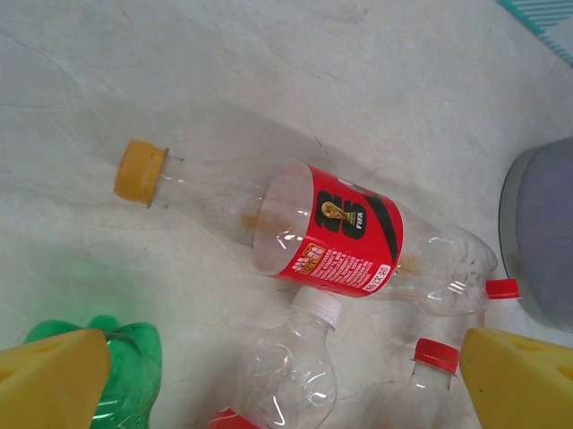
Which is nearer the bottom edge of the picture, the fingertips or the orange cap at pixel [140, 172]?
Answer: The fingertips
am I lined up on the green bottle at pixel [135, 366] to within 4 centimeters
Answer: Nope
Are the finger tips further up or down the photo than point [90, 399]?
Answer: Up
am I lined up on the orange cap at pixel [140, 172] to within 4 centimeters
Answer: Nope
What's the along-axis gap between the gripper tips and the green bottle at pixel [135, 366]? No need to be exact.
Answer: 4 centimeters
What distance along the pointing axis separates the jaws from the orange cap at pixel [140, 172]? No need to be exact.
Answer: 9 centimeters
